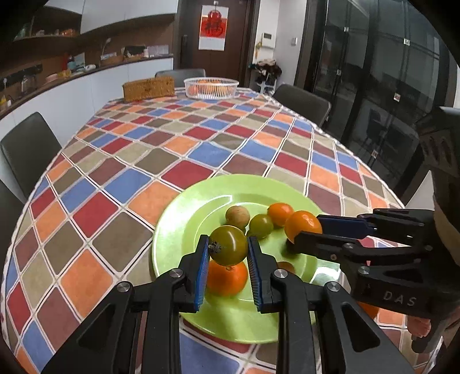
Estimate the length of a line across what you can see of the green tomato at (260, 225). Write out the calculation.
Real size ~ 2.8 cm
Edge pixels: (252, 217), (269, 234)
Size in pixels = sqrt((269 - 252)**2 + (234 - 217)**2) = 24 px
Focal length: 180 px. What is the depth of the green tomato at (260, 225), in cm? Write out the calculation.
Depth = focal length * real size / size in pixels = 180 * 2.8 / 24 = 21.0 cm
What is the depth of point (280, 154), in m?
0.37
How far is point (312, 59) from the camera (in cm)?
128.4
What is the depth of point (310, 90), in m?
1.53
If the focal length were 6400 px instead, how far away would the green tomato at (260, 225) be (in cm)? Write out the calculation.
Depth = focal length * real size / size in pixels = 6400 * 2.8 / 24 = 746.7 cm
